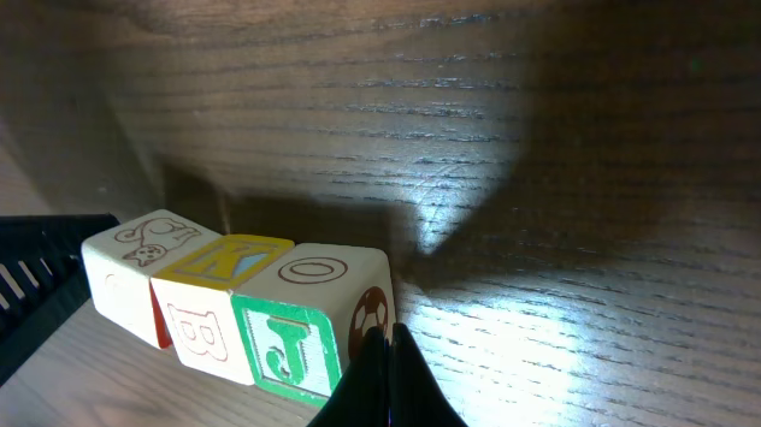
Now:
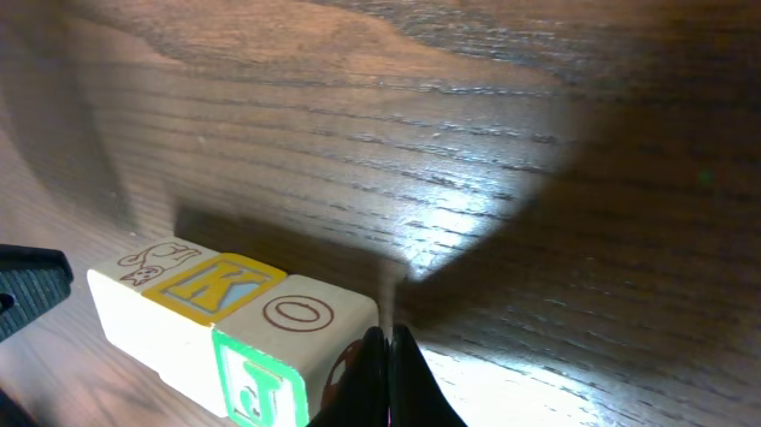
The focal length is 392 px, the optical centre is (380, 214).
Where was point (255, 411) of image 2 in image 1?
[284, 371]
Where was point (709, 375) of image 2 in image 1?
[714, 257]
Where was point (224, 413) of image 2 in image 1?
[251, 381]
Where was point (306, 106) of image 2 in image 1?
[306, 60]
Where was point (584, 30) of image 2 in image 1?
out of view
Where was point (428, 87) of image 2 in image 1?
[428, 21]
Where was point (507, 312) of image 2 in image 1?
[521, 233]
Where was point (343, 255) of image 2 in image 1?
[354, 207]
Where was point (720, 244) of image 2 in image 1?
[714, 128]
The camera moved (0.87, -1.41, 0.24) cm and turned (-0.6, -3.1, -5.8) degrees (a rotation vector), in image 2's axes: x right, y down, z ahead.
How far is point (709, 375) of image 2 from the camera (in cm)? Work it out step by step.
Same point in image 1: (714, 257)
Lens distortion: small
Without the rotation = (714, 257) rotated by (0.6, 3.1, 5.8) degrees = (746, 291)
Disparity in y = 291 - 375 = -84 px
Pixels from centre = 291 - 214 = 77 px
Depth = (focal length × move down - pixels from centre × move ahead) / disparity = (392 × (-1.41) - 77 × 0.24) / (-84) = (-552.72 - 18.48) / (-84) = -571.2 / (-84) = 6.8 cm
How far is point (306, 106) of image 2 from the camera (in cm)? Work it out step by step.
Same point in image 1: (306, 60)
Lens distortion: small
Without the rotation = (306, 60) rotated by (0.6, 3.1, 5.8) degrees = (343, 51)
Disparity in y = 51 - 106 = -55 px
Pixels from centre = 51 - 214 = -163 px
Depth = (focal length × move down - pixels from centre × move ahead) / disparity = (392 × (-1.41) - (-163) × 0.24) / (-55) = (-552.72 - (-39.12)) / (-55) = -513.6 / (-55) = 9.3 cm
